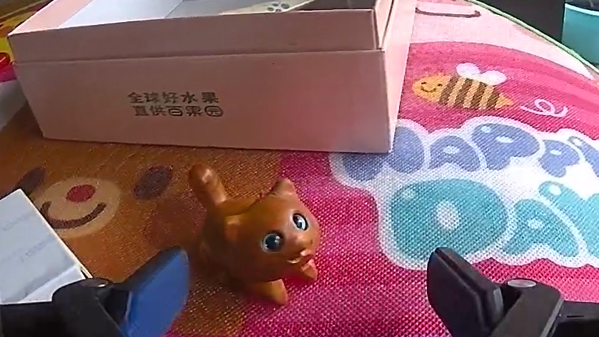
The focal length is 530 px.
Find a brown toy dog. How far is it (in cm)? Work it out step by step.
Pixel: (264, 239)
Opposite edges: (202, 228), (316, 248)
Size in the image = sqrt((316 - 202)**2 + (248 - 228)**2) = 116 px
Actual size ~ 3.7 cm
Distance from the camera = focal length * actual size / size in the image = 530 * 3.7 / 116 = 16.9 cm
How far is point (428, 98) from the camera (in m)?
0.266
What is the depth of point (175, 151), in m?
0.260
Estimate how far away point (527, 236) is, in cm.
18.6
